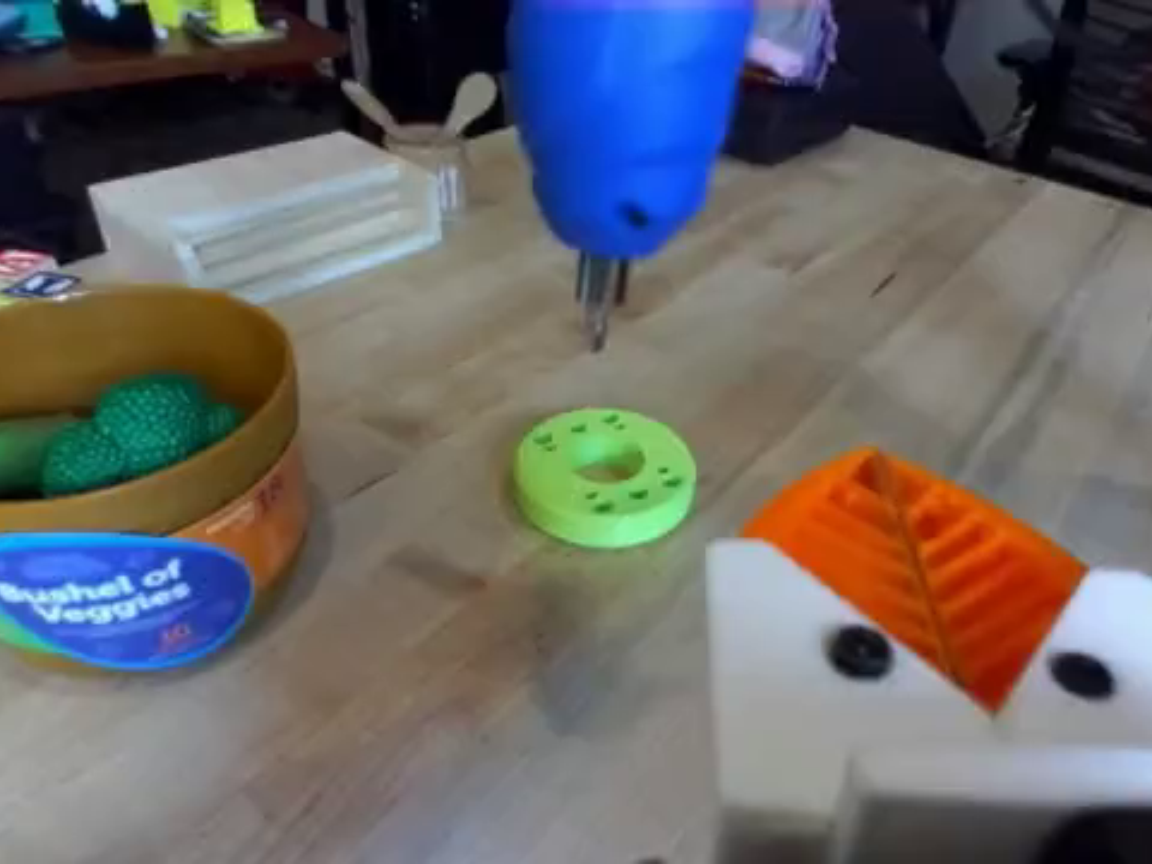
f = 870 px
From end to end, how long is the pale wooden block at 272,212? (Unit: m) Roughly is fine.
0.22 m
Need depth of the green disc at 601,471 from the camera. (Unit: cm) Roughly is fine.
43 cm
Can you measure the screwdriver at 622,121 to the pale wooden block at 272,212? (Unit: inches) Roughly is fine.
18 in
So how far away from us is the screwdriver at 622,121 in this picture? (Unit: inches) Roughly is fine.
6 in
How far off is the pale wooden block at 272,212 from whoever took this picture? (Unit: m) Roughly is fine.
0.55 m
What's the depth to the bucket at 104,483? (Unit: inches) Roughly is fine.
11 in
